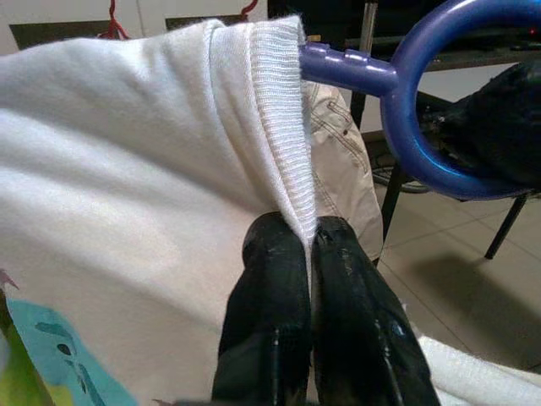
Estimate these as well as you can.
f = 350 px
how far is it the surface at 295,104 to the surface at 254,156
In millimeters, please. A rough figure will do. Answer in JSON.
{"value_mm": 15}
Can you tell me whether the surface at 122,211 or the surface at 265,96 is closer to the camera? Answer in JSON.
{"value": "surface at 265,96"}
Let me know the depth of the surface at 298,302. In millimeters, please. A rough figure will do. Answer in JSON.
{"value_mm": 61}
